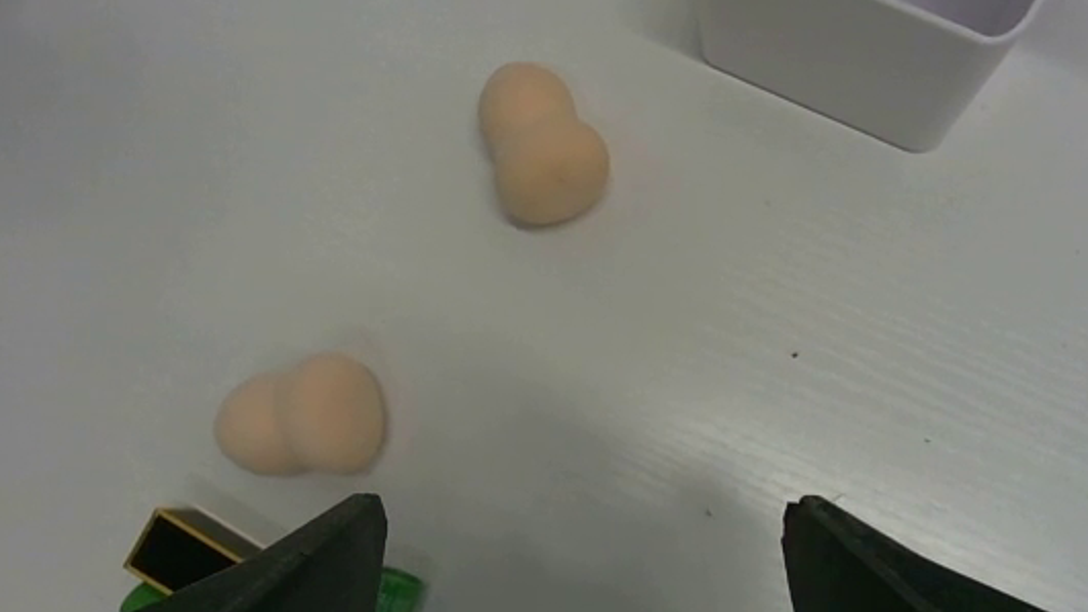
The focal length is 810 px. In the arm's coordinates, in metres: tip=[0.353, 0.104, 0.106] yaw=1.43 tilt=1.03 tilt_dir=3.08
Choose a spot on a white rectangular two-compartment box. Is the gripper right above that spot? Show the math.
White rectangular two-compartment box: at (865, 9)
Spot straight below the gripper: (634, 524)
Offset right in the image ≈ 0.069 m
Offset up in the image ≈ 0.137 m
Image right, in the arm's axes = (cos(yaw), sin(yaw)) = (cos(1.43), sin(1.43)) = (0.140, 0.990)
Image up, in the arm's axes = (-sin(yaw), cos(yaw)) = (-0.990, 0.140)
Move = offset right × image right + offset up × image up = 0.069 × (0.140, 0.990) + 0.137 × (-0.990, 0.140) = (-0.126, 0.087) m
Target = tip + move = (0.353, 0.104) + (-0.126, 0.087) = (0.227, 0.191) m
Length of the move = √((-0.126)² + 0.087²) = 0.153 m
Lined up (within 0.02 m)? 0.153 ≥ 0.02, so no
